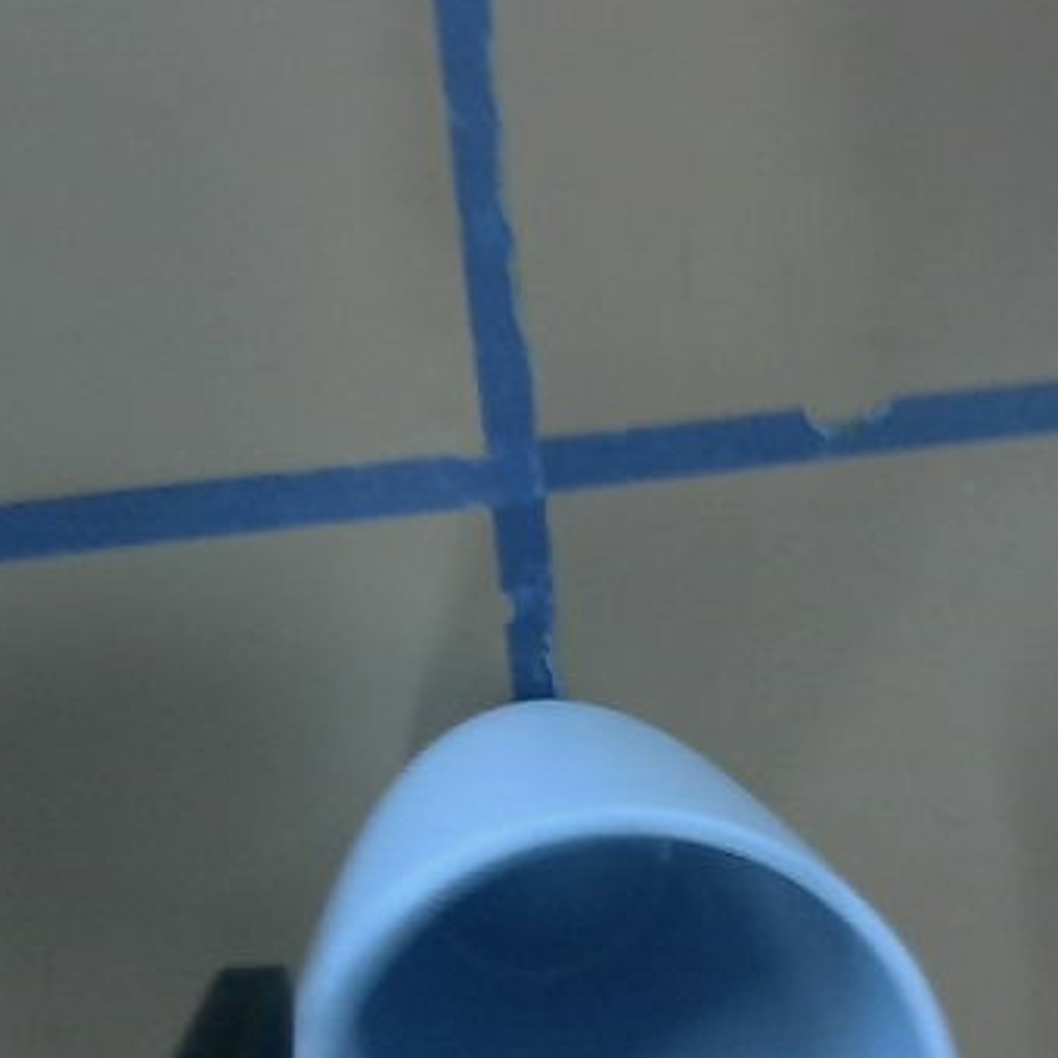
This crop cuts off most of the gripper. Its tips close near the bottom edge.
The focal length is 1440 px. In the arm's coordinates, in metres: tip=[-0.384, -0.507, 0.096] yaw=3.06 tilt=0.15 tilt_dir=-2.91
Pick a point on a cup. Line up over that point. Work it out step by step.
Cup: pixel (603, 1013)
Where the gripper would land: (550, 780)
Gap right in the picture ≈ 0.007 m
Gap up in the picture ≈ -0.040 m
Picture right, in the arm's axes = (cos(yaw), sin(yaw)) = (cos(3.06), sin(3.06)) = (-0.997, 0.082)
Picture up, in the arm's axes = (-sin(yaw), cos(yaw)) = (-0.082, -0.997)
Move = gap right × picture right + gap up × picture up = 0.007 × (-0.997, 0.082) + (-0.040) × (-0.082, -0.997) = (-0.004, 0.040) m
New position = tip + move = (-0.384, -0.507) + (-0.004, 0.040) = (-0.388, -0.467) m
Length of the move = √((-0.004)² + 0.040²) = 0.040 m
Lined up before moving (within 0.02 m)? 0.040 ≥ 0.02, so no
